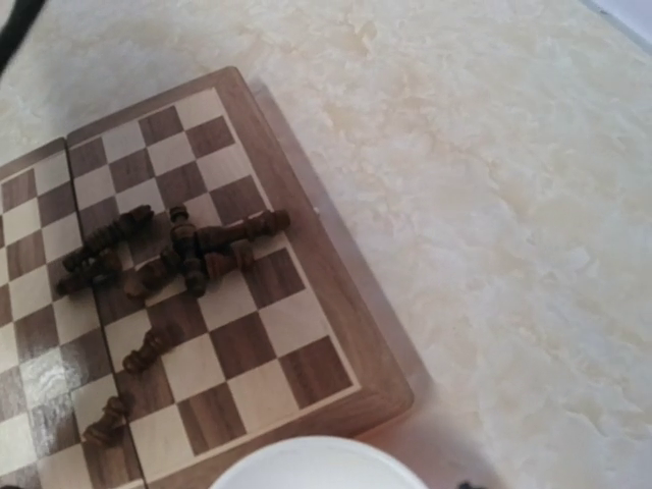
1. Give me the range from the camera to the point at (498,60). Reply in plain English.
Around 40.4 cm.
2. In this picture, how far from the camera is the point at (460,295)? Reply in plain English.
The point at (460,295) sits about 30.7 cm away.
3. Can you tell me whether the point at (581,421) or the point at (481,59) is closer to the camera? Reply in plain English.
Looks like the point at (581,421).
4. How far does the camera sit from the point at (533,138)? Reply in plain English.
It's about 36.1 cm away.
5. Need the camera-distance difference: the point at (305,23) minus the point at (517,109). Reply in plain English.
The point at (305,23) is farther by 7.4 cm.
